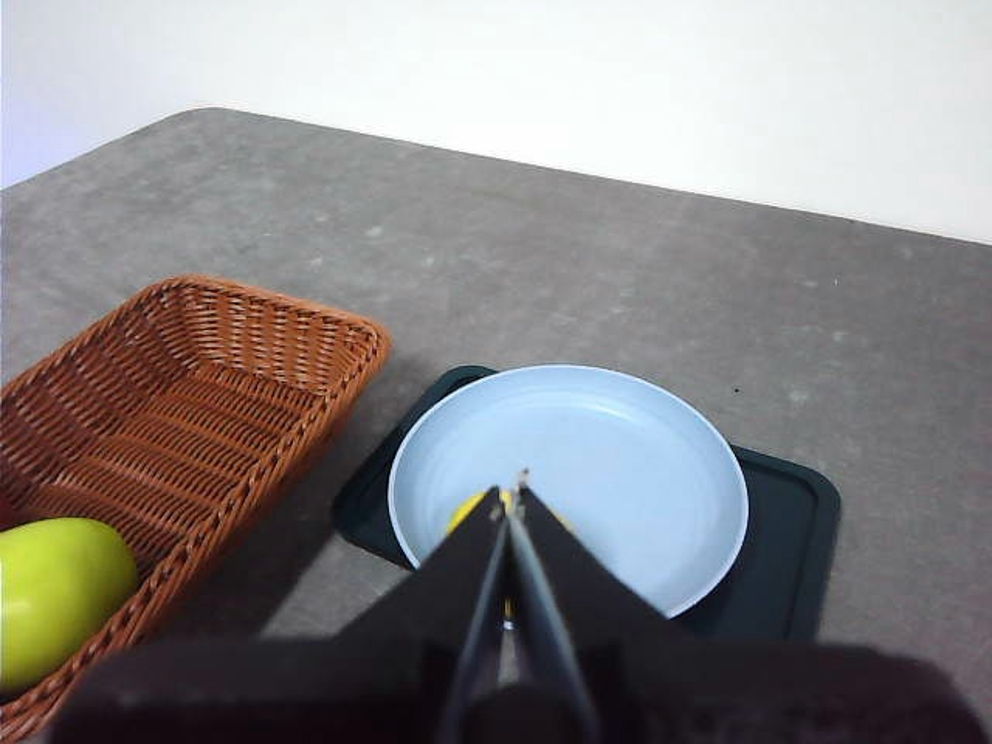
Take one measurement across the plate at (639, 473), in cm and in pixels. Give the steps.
Actual size ≈ 19.8 cm
Edges: (400, 446), (747, 514)
Apparent size = √((747 - 400)² + (514 - 446)²) = 354 px
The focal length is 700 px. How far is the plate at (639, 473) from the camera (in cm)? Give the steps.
Distance from the camera = focal length × actual size / apparent size = 700 × 19.8 / 354 = 39.2 cm
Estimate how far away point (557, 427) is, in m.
0.46
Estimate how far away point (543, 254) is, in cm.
64.3
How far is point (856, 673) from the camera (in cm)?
5.5
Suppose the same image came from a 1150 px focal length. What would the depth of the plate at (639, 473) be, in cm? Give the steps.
Distance from the camera = focal length × actual size / apparent size = 1150 × 19.8 / 354 = 64.3 cm
